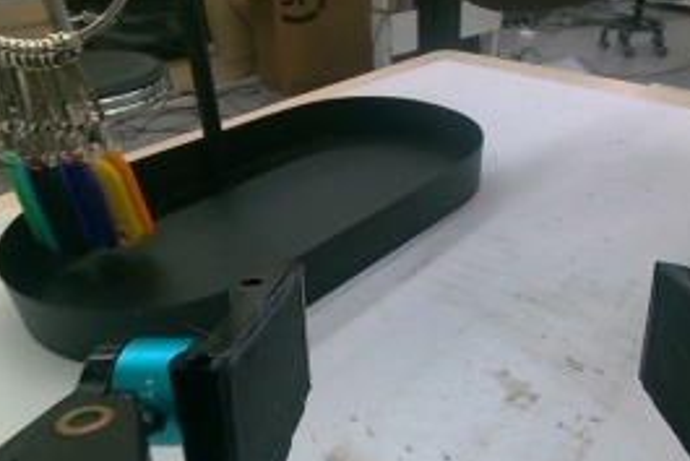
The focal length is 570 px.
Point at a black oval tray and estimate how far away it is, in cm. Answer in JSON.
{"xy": [339, 173], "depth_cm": 39.5}
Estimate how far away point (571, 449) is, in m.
0.20
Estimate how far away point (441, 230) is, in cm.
33.2
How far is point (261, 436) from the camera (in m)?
0.08
